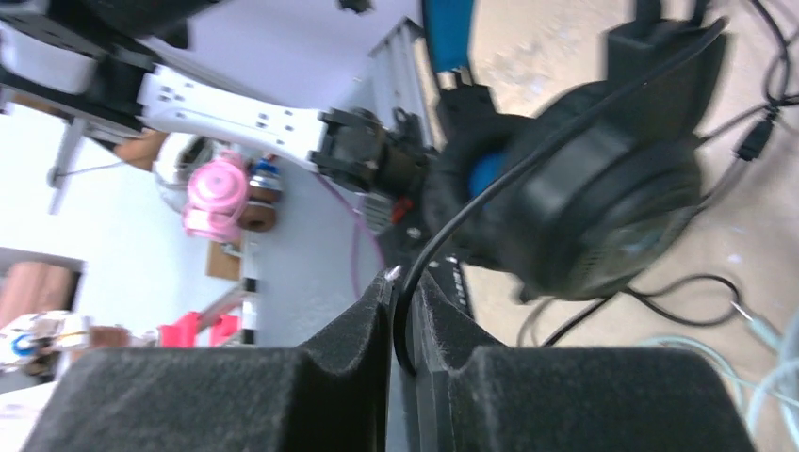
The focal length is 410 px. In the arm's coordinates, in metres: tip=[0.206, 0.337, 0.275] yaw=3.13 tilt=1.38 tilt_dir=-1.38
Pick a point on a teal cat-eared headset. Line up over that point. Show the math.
Teal cat-eared headset: pixel (592, 190)
Going straight down, the gripper lands at: (654, 339)
Error right in the image: about 0.055 m, ignoring height (the point only appears left of the landing spot because of the viewpoint)
Error up in the image: about 0.030 m
Image right, in the arm's axes = (cos(yaw), sin(yaw)) = (cos(3.13), sin(3.13)) = (-1.000, 0.012)
Image up, in the arm's axes = (-sin(yaw), cos(yaw)) = (-0.012, -1.000)
Move = error right * image right + error up * image up = 0.055 * (-1.000, 0.012) + 0.030 * (-0.012, -1.000) = (-0.055, -0.029) m
Target = tip + move = (0.206, 0.337) + (-0.055, -0.029) = (0.151, 0.308) m
Length of the move = sqrt((-0.055)^2 + (-0.029)^2) = 0.062 m
Lined up to begin with (within 0.02 m)? 0.062 >= 0.02, so no
